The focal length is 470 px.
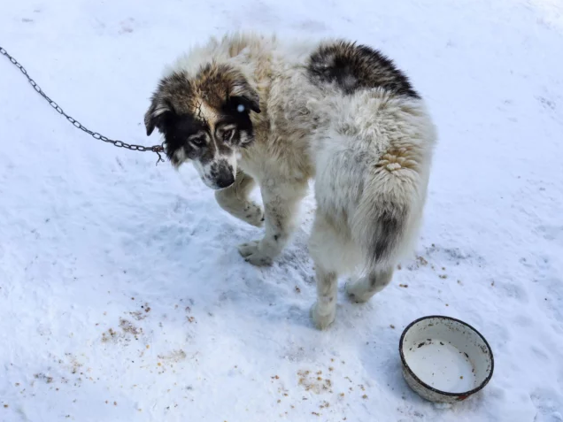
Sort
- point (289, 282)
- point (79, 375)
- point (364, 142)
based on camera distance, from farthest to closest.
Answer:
point (289, 282)
point (79, 375)
point (364, 142)

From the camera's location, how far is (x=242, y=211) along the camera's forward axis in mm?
3527

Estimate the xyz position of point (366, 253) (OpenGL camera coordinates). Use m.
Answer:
(0.41, -0.20, -2.27)

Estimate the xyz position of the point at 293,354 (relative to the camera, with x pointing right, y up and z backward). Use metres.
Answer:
(0.07, -0.90, -2.96)

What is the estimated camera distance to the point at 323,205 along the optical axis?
98.1 inches

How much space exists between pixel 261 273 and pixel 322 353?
2.45ft

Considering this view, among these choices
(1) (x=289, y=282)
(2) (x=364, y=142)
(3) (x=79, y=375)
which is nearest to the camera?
(2) (x=364, y=142)

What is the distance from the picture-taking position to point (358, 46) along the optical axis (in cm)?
284

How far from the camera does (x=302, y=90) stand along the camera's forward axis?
2.67m

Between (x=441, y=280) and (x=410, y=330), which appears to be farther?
(x=441, y=280)

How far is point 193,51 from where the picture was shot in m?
2.95

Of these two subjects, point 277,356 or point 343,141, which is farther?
point 277,356

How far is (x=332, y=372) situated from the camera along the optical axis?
287 cm

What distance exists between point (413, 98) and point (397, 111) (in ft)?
0.60

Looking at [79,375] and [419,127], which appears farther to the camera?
[79,375]

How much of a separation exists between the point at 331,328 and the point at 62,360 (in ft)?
5.43

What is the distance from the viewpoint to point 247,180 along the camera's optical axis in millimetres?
3394

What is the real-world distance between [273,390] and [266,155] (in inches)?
54.7

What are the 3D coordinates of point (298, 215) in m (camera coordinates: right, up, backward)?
(0.12, -0.03, -3.24)

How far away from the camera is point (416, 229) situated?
2419 millimetres

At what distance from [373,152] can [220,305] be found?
1584 mm

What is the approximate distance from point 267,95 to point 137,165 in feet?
5.98

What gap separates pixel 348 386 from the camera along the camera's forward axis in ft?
9.24
